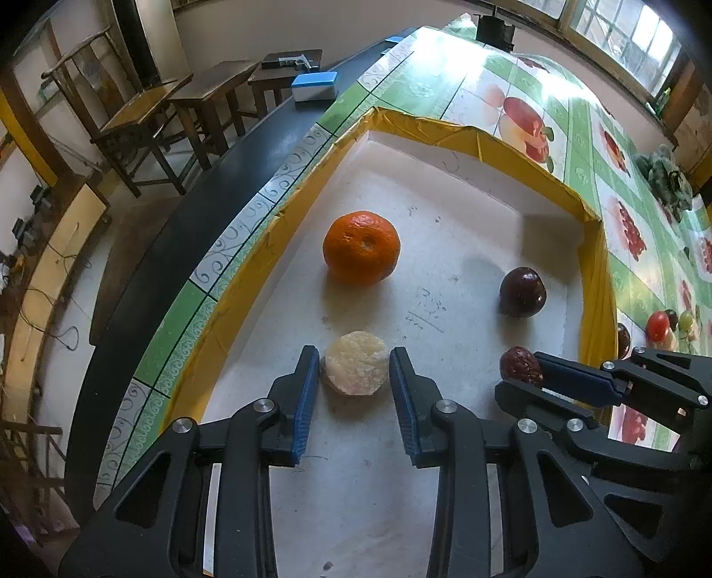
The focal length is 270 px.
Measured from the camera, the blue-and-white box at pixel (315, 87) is 0.200 m away.
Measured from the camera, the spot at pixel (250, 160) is 0.184 m away.
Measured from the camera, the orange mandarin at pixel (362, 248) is 0.118 m away.
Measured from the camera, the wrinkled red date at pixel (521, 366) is 0.111 m away.
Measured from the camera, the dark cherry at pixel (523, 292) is 0.130 m away.
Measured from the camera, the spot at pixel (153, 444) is 0.055 m away.
